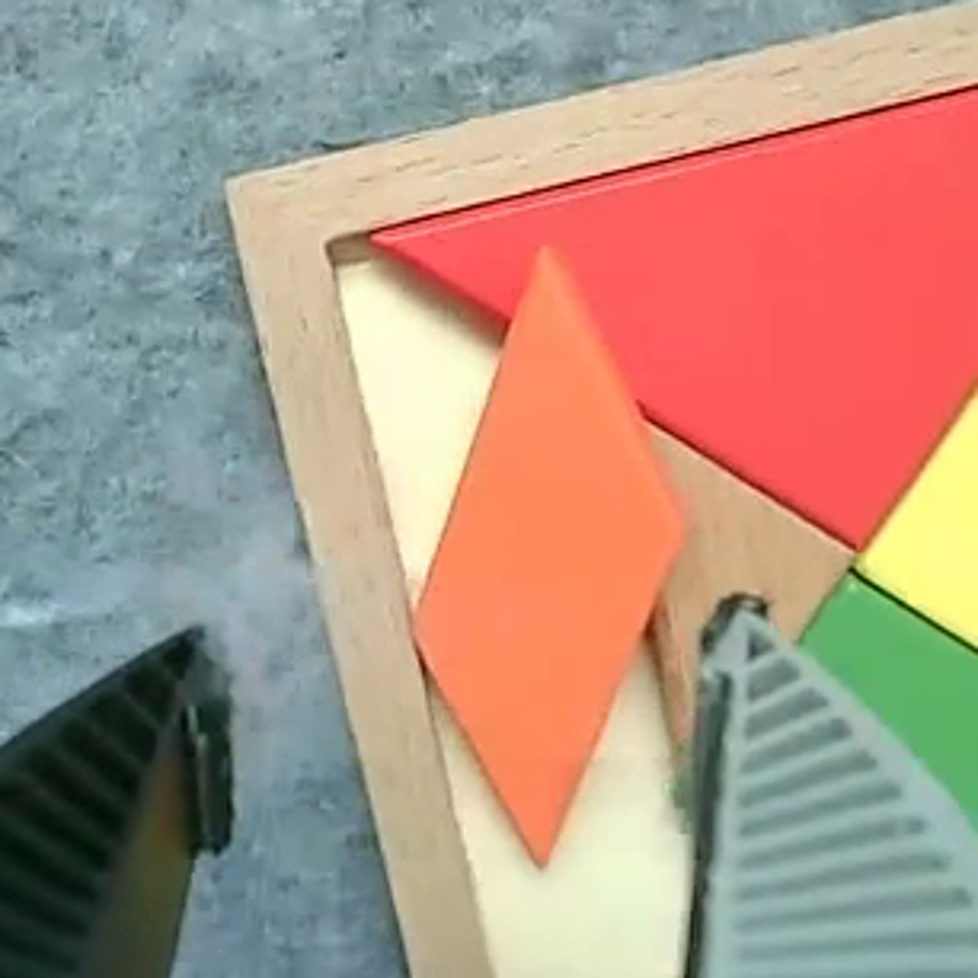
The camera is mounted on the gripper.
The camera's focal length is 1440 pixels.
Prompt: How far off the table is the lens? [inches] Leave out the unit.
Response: 6.9

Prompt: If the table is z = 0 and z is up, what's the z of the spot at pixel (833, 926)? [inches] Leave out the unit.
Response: 3.5

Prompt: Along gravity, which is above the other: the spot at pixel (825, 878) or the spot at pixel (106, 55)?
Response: spot at pixel (825, 878)

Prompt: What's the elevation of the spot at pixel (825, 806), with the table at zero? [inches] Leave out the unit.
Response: 3.0

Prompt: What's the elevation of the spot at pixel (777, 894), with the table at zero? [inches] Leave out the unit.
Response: 3.4

